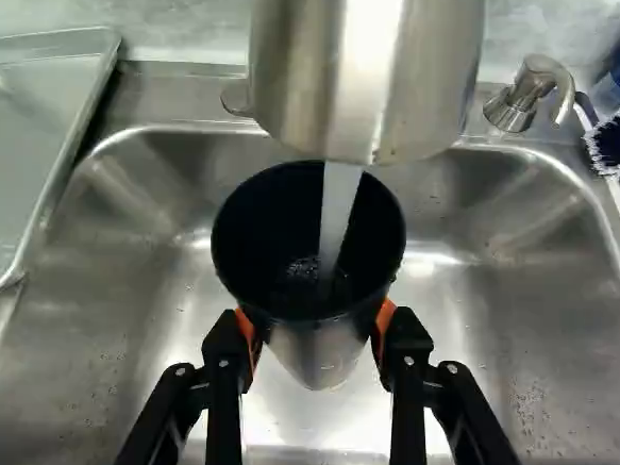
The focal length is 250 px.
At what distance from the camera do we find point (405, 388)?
0.104 m

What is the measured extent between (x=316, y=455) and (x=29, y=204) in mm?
437

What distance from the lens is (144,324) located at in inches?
13.94

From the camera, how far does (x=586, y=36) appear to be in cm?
28.6

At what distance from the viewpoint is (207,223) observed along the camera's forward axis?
42.1 cm

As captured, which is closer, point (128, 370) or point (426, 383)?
point (426, 383)

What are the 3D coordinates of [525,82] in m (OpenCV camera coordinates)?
(0.216, -0.150, 0.257)

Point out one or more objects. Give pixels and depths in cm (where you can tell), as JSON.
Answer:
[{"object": "black cup", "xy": [246, 251]}, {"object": "brush", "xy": [617, 139]}, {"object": "soap pump", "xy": [528, 93], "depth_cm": 26.0}, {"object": "steel faucet", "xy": [368, 71]}, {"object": "metal tray", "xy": [29, 144], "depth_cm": 27.2}]

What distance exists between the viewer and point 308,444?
33.1 centimetres

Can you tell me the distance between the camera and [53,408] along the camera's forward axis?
0.225 m

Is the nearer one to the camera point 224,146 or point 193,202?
point 224,146

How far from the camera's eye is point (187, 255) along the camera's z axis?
0.417 metres

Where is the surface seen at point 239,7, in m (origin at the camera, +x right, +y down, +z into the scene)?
(-0.077, -0.246, 0.296)

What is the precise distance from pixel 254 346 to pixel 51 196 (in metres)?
0.225

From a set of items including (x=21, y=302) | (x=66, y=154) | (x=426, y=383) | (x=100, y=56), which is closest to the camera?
(x=426, y=383)

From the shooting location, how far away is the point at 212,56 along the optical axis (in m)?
0.331

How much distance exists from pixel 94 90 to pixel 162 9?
0.394ft

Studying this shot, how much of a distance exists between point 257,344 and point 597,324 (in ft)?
1.101
